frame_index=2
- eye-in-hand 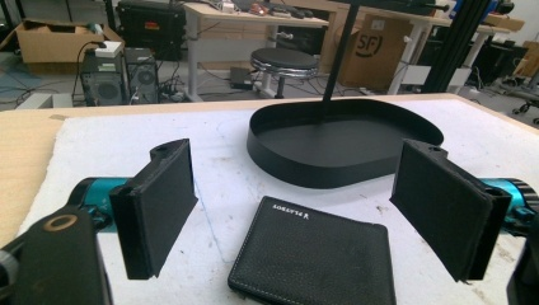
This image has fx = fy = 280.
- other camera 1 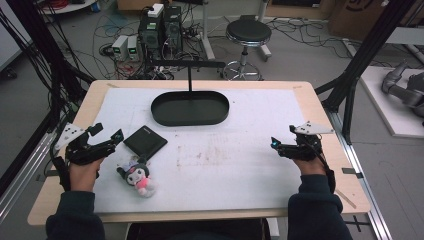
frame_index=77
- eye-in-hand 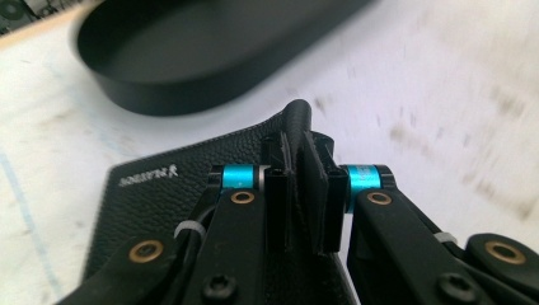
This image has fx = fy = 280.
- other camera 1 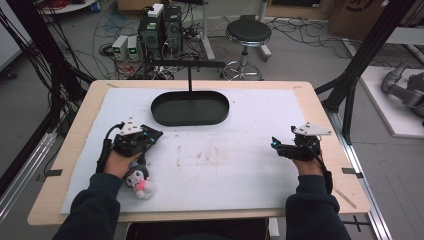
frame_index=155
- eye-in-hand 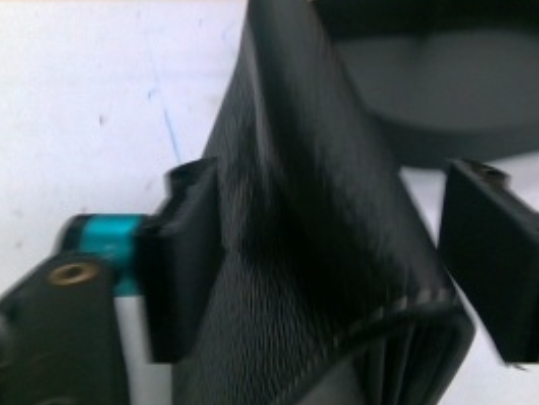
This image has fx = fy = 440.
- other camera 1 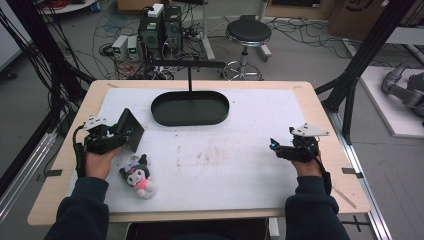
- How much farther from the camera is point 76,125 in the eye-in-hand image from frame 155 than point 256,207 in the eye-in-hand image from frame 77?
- 15.5 cm
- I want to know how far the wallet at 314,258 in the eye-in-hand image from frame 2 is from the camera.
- about 20.6 cm
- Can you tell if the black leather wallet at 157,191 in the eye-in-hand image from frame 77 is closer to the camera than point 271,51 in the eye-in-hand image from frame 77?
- yep
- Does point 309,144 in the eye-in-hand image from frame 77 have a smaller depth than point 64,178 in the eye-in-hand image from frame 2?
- yep
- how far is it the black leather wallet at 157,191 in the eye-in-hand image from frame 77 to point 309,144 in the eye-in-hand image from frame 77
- about 7.8 cm
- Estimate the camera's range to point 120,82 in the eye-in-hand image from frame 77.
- about 16.3 cm
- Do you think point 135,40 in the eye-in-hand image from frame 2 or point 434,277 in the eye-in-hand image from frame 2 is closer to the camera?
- point 434,277 in the eye-in-hand image from frame 2
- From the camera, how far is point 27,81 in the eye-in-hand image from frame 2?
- about 173.8 cm
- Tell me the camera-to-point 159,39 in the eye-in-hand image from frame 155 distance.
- about 28.7 cm
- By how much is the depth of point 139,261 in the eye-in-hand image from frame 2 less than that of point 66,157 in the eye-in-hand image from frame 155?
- 14.0 cm
